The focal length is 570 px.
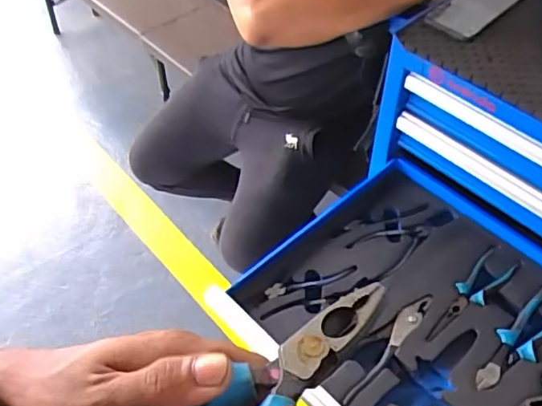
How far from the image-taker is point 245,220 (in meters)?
1.254

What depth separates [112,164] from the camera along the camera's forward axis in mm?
1932

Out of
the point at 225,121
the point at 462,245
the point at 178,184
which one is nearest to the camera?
the point at 462,245

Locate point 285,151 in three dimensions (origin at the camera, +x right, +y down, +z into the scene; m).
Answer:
(0.031, -0.111, 1.238)

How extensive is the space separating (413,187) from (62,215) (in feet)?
4.224

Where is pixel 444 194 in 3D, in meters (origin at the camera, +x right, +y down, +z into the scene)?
(0.273, -0.013, 0.911)

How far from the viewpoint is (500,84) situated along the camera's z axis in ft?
2.400

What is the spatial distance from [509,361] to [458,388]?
0.080 meters

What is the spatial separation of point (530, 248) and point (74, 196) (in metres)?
1.441

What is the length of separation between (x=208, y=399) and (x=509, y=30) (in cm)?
73.4

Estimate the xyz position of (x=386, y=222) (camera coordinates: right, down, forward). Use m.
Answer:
(0.180, 0.031, 0.900)

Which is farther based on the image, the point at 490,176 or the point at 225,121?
the point at 225,121

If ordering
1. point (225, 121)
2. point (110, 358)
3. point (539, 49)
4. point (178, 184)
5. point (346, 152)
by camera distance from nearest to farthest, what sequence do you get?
point (110, 358), point (539, 49), point (346, 152), point (225, 121), point (178, 184)

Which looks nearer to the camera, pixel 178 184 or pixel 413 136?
pixel 413 136

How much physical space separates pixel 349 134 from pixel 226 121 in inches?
12.36

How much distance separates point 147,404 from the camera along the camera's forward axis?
257mm

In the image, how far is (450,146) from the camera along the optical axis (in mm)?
856

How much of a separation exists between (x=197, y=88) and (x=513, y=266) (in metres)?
0.842

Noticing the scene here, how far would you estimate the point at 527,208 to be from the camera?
2.709 feet

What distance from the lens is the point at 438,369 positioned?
74.6 centimetres

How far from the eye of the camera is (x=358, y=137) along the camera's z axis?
1141 millimetres

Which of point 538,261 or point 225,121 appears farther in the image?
point 225,121

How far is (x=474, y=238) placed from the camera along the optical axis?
0.869 metres
